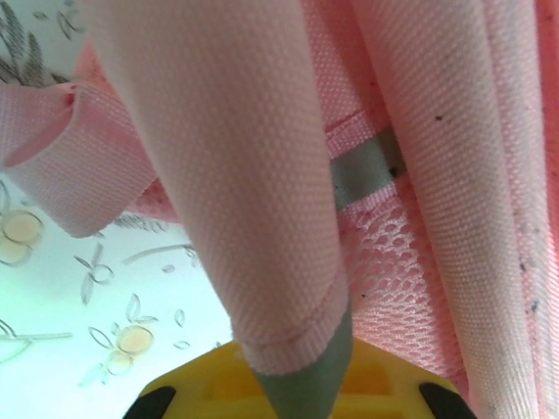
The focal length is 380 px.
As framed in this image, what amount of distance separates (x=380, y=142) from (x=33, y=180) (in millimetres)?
88

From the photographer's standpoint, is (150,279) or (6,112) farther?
(150,279)

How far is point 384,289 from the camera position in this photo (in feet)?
0.276

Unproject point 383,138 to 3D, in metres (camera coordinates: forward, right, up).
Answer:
(0.074, 0.020, 0.014)

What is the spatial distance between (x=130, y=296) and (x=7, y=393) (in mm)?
47

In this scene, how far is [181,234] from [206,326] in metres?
0.043

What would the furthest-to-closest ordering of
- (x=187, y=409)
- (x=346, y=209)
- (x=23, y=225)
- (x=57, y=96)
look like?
1. (x=23, y=225)
2. (x=57, y=96)
3. (x=346, y=209)
4. (x=187, y=409)

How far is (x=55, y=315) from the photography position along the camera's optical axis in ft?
0.431

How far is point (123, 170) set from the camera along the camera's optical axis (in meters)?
0.104

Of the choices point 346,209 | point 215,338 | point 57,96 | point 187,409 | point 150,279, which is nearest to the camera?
point 187,409

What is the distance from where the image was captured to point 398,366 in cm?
6.8

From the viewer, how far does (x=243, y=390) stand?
0.238 ft

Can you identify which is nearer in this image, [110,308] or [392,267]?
[392,267]

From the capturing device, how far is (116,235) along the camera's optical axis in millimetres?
137

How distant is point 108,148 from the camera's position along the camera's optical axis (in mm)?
101

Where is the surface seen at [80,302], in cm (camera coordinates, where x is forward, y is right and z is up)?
(13.5, -6.9, -3.3)

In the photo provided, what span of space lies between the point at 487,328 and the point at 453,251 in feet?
0.066

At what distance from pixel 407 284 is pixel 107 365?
0.118m

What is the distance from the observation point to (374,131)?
0.074 m

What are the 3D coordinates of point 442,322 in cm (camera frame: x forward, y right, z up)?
(8.6, 3.7, -2.6)

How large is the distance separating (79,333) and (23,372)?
0.019 meters

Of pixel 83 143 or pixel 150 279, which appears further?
pixel 150 279

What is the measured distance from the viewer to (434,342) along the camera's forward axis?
89 millimetres
